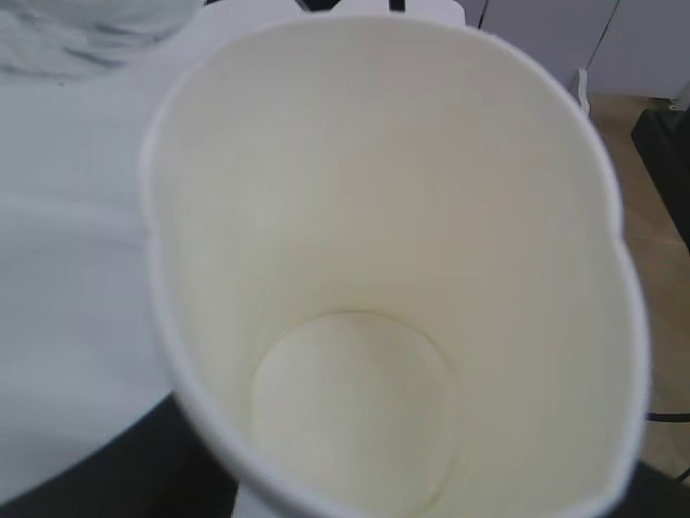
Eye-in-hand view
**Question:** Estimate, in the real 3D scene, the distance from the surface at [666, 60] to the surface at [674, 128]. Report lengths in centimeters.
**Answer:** Approximately 190.0 cm.

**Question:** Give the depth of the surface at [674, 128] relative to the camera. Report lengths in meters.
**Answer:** Somewhere near 0.367 m.

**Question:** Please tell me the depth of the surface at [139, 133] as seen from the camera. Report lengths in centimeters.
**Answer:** Approximately 37.8 cm.

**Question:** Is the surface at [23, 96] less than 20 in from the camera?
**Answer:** yep

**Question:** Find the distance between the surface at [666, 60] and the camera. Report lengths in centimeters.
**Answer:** Close to 192.2 cm.

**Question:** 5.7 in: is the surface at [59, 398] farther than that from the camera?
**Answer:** yep

